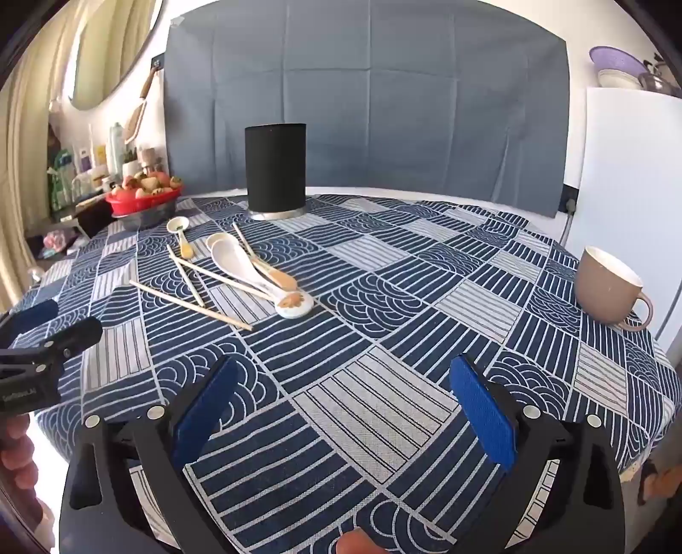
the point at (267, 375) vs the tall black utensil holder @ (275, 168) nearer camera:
The point at (267, 375).
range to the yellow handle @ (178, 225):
0.385 meters.
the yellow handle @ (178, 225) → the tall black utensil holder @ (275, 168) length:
0.195 meters.
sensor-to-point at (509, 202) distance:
0.586 meters.
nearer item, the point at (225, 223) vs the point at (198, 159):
The point at (225, 223).
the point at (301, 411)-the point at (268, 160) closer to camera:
The point at (301, 411).
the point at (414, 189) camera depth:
0.608 meters.
